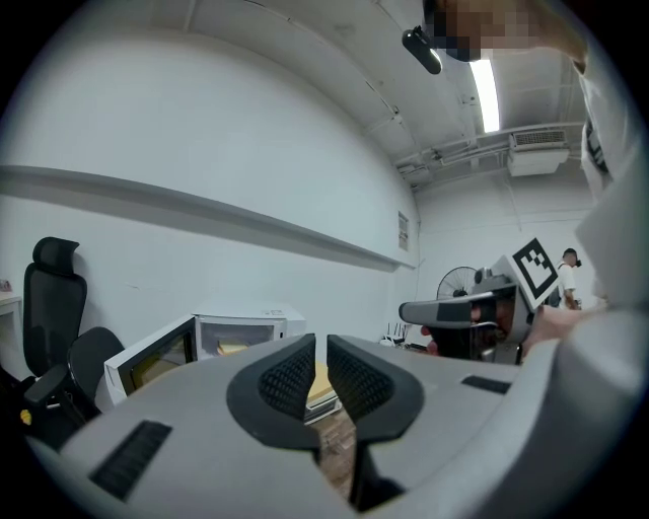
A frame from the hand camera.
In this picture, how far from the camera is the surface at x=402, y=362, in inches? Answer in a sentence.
Seen from the camera, the surface at x=402, y=362 lies at a depth of 2.6 inches.
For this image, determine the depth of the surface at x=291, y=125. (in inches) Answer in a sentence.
The surface at x=291, y=125 appears at a camera distance of 39.2 inches.
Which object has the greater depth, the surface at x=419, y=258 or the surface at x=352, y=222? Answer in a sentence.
Of the surface at x=419, y=258 and the surface at x=352, y=222, the one sitting further away is the surface at x=419, y=258.
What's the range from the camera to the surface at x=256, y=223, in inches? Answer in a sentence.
Seen from the camera, the surface at x=256, y=223 lies at a depth of 38.7 inches.
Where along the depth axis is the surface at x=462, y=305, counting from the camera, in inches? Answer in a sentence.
The range from the camera to the surface at x=462, y=305 is 4.4 inches.
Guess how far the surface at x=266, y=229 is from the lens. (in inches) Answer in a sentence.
The surface at x=266, y=229 appears at a camera distance of 40.6 inches.
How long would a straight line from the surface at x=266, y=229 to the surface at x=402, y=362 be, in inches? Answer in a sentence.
As the crow flies, the surface at x=266, y=229 to the surface at x=402, y=362 is 43.2 inches.
